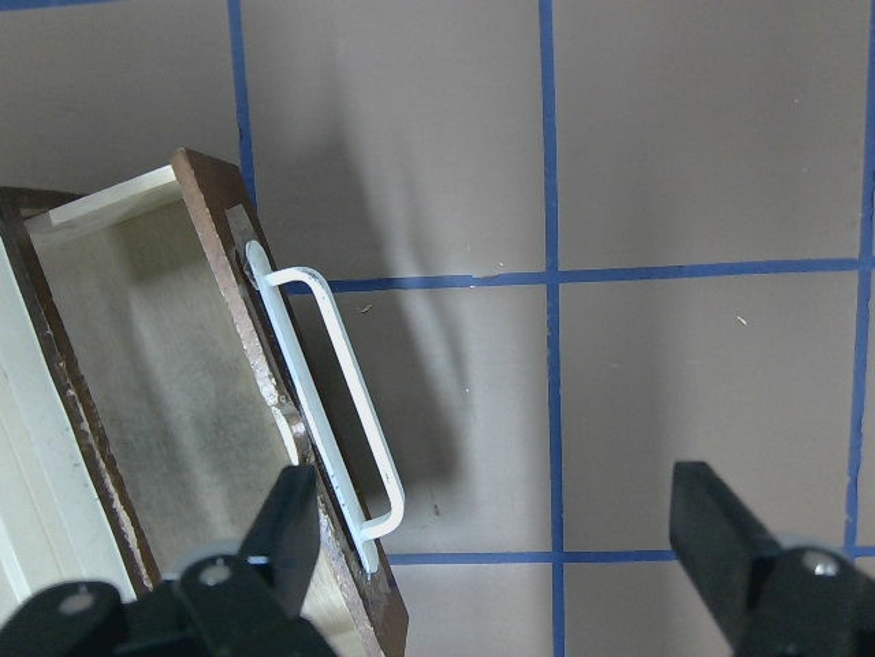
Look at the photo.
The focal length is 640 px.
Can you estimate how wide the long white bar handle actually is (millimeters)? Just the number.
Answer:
40
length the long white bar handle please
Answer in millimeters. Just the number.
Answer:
168
